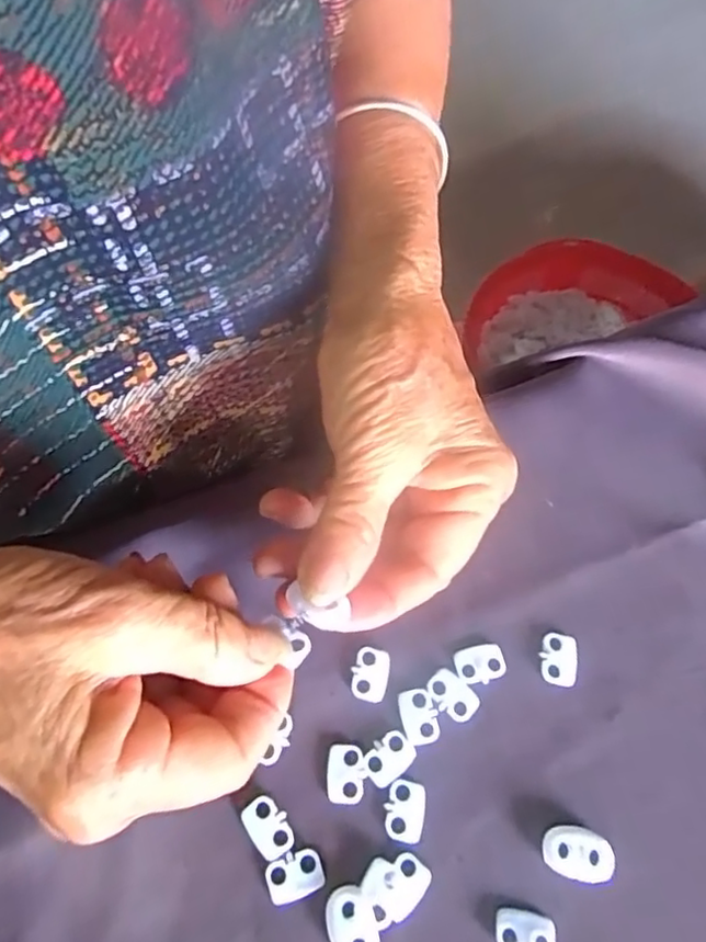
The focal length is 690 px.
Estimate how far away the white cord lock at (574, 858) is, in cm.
22.9
